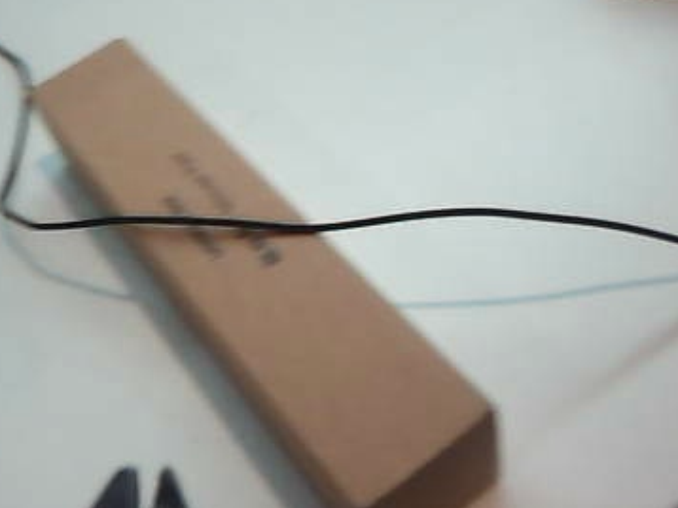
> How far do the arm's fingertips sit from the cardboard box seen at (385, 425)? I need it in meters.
approximately 0.245 meters
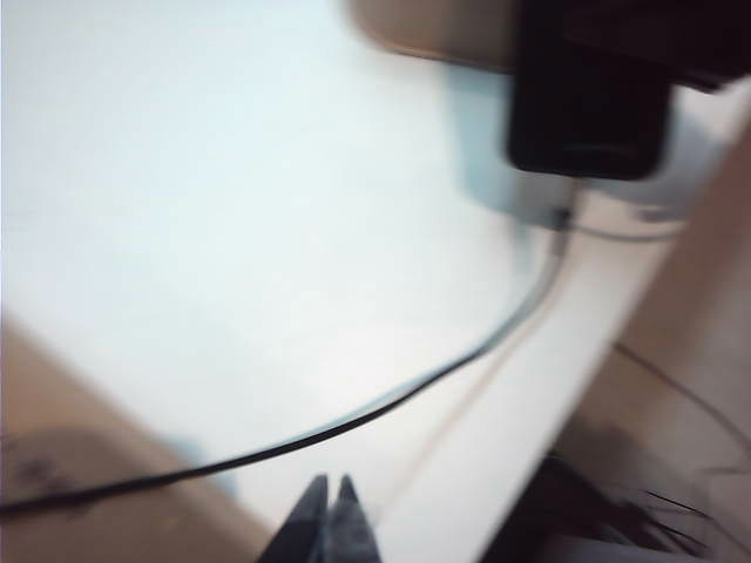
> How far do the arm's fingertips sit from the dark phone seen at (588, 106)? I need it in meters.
approximately 0.243 meters
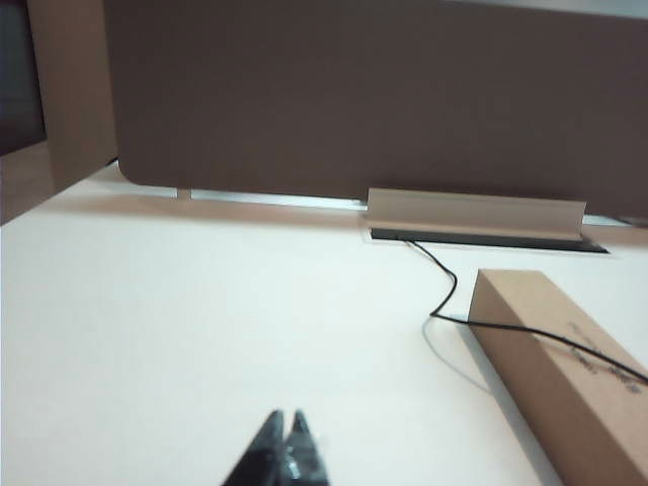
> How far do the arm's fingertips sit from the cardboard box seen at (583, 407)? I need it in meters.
approximately 0.266 meters
